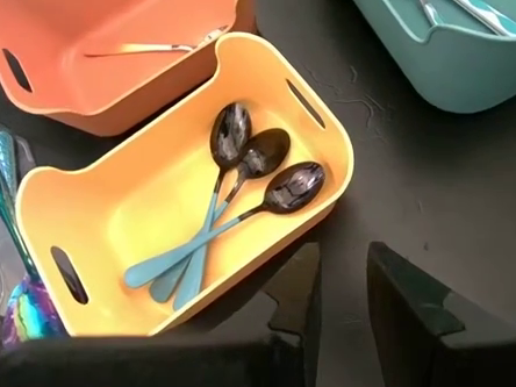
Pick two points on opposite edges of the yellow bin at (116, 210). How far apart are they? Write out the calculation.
Actual size ≈ 20.7 cm
Edges: (48, 288), (319, 97)
Apparent size = sqrt((319 - 48)^2 + (288 - 97)^2) = 332 px
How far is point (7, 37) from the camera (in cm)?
31.2
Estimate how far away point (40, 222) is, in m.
0.25
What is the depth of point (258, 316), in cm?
6.5
